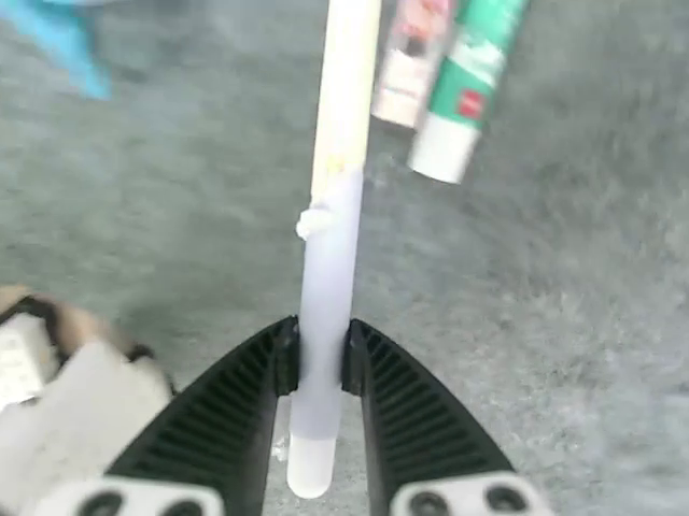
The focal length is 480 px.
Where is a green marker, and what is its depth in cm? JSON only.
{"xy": [448, 134], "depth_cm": 18.4}
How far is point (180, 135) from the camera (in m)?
0.19
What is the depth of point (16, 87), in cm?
18.5
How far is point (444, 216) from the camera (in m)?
0.21
